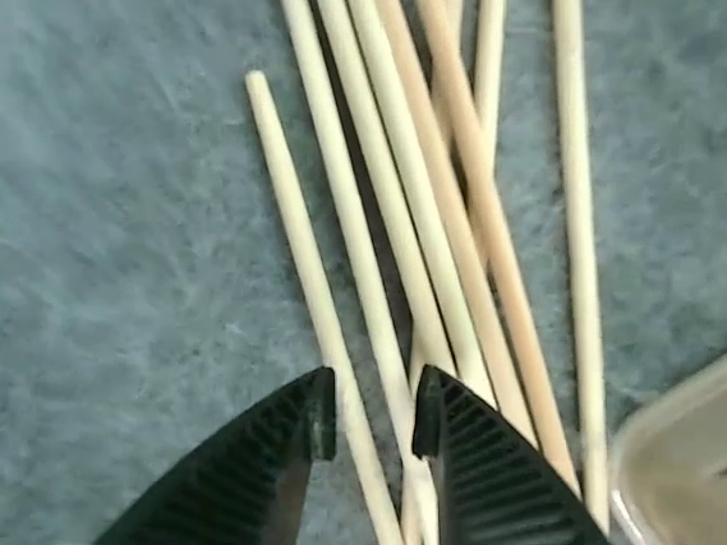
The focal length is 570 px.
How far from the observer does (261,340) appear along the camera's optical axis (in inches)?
5.41

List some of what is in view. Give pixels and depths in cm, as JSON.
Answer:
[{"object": "basket", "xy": [694, 469], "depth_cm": 12.0}, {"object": "chopsticks", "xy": [387, 202], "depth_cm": 13.0}]

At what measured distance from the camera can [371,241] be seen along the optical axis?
0.136m

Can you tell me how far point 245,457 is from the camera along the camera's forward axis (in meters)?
0.098

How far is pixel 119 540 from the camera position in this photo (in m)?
0.081

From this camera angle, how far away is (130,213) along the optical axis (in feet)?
0.438

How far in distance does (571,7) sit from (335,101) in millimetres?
57

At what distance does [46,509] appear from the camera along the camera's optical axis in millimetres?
139

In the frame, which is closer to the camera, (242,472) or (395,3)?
(242,472)

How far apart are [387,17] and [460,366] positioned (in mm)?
81

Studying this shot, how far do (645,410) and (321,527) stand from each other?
8.5 cm

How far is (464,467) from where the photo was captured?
0.312 ft

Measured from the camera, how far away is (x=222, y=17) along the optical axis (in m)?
0.130

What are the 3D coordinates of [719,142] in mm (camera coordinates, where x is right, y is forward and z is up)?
(84, 135, 31)

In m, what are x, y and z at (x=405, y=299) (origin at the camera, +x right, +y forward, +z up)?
(0.010, 0.139, -0.006)

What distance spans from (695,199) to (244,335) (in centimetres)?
11.2

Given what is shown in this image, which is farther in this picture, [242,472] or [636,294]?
[636,294]

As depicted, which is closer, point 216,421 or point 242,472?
point 242,472
